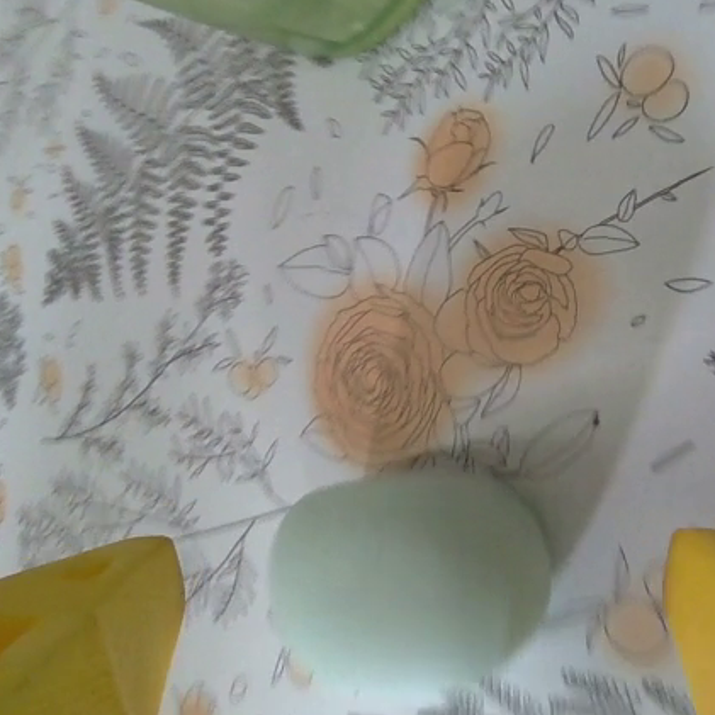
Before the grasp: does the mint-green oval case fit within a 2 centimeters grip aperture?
No

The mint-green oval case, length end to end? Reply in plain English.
Physically, the mint-green oval case is about 5.9 centimeters in length.

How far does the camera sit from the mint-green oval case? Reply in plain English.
The mint-green oval case lies at roughly 12.2 centimeters from the camera.

